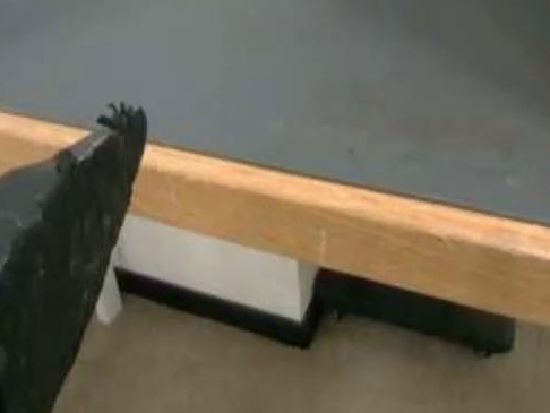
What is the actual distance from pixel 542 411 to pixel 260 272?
24.01 inches

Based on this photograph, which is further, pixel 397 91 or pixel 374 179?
pixel 397 91

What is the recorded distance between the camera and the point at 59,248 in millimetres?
97

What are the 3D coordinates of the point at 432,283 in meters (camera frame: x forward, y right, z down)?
(0.228, 0.066, 0.024)

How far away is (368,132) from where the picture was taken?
0.264m

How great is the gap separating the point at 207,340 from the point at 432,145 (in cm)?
110.7

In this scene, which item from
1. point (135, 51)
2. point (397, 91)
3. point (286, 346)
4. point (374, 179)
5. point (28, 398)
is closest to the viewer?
point (28, 398)

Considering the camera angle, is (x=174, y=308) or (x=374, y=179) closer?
(x=374, y=179)

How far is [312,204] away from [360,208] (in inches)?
0.82

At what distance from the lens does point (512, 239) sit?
208mm

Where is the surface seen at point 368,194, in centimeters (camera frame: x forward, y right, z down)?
(23.4, 4.0, -0.4)

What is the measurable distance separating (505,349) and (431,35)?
977mm

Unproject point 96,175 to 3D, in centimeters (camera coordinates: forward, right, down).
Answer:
(11.0, -3.4, -0.5)

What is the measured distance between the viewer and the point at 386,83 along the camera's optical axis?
0.296m

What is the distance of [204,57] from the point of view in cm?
34.1

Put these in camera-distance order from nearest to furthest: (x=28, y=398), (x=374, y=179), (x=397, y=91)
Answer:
(x=28, y=398)
(x=374, y=179)
(x=397, y=91)

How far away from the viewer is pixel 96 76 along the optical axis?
338 millimetres

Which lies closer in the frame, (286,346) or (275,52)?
(275,52)

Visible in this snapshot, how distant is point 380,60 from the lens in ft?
1.041

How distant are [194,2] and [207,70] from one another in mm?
105

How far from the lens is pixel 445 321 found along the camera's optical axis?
1.214m

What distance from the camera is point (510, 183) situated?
0.226 metres
